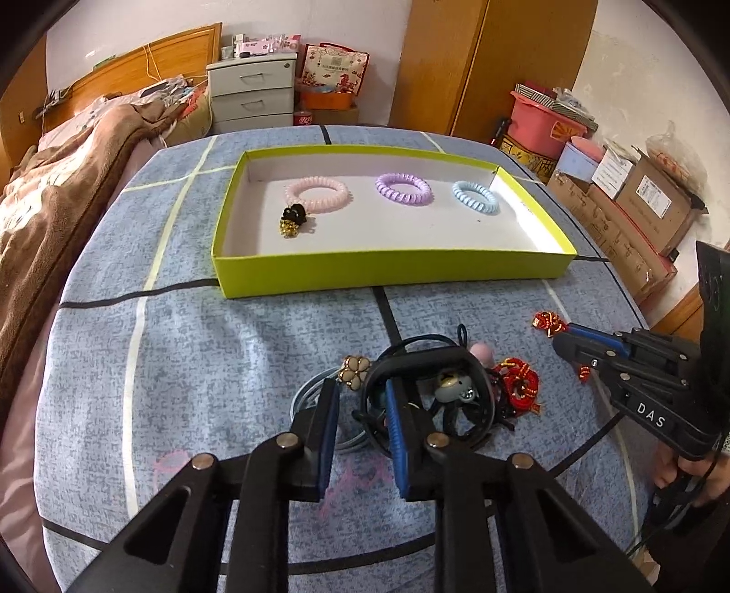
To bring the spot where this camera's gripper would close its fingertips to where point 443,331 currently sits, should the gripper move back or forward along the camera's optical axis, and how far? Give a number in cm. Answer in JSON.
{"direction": "forward", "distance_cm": 3.0}

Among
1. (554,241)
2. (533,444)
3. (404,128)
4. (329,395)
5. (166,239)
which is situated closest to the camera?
(329,395)

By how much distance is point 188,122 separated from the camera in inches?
29.00

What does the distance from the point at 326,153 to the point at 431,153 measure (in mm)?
106

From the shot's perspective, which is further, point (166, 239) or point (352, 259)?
point (166, 239)

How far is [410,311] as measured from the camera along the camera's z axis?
0.550ft

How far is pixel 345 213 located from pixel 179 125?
999 mm

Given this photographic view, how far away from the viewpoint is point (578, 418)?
0.445ft

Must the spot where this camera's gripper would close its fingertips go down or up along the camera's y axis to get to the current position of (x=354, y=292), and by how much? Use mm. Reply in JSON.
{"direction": "up", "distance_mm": 48}

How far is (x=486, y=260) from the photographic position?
168 mm

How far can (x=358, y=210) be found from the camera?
0.711ft

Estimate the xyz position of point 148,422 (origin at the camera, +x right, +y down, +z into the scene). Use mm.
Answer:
(-108, 55, 105)

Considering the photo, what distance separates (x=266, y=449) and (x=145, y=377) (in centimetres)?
10.4

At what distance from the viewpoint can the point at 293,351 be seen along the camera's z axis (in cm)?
14.4

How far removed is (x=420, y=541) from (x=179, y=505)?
0.328ft

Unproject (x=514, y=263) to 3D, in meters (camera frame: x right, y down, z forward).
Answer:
(0.111, -0.036, 0.178)

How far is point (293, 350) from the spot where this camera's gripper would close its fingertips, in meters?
0.041

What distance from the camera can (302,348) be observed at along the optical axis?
0.146 m

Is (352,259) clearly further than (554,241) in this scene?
No

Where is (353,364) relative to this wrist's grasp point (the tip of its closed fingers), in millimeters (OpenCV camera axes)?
(-3, -11, -1)

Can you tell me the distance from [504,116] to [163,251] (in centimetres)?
122.7

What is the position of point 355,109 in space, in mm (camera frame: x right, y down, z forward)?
(-31, -1146, 1266)

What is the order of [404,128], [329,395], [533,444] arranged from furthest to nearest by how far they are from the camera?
[404,128] > [533,444] > [329,395]

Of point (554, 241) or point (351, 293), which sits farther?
point (554, 241)

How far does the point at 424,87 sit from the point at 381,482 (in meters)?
1.447

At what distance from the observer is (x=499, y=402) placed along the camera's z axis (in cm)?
12.9

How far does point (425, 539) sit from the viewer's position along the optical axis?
0.304ft
